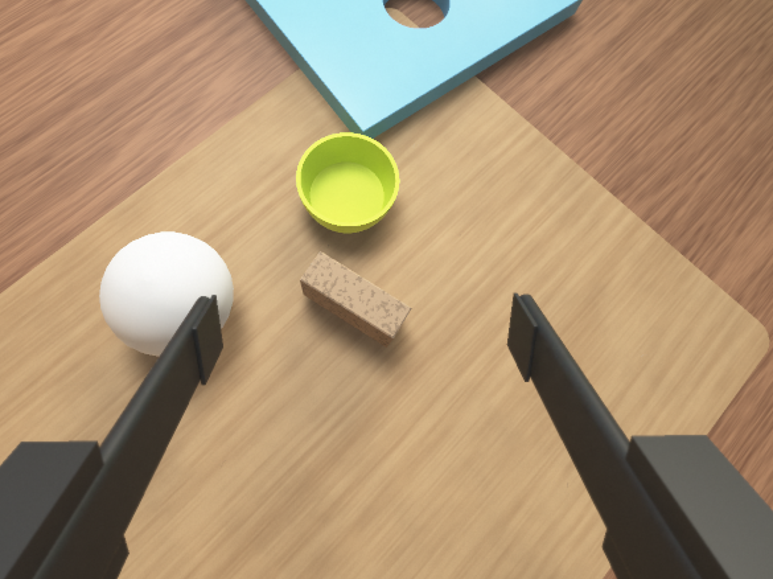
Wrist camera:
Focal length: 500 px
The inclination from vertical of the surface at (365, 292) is 90°.
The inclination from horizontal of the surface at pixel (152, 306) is 24°.
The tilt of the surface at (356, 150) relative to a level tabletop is 78°.
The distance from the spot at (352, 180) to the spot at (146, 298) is 6.0 inches.
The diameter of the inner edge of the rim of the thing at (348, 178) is 2.3 inches.
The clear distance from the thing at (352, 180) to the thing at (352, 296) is 0.8 inches.
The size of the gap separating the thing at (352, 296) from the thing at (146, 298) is 1.5 inches.
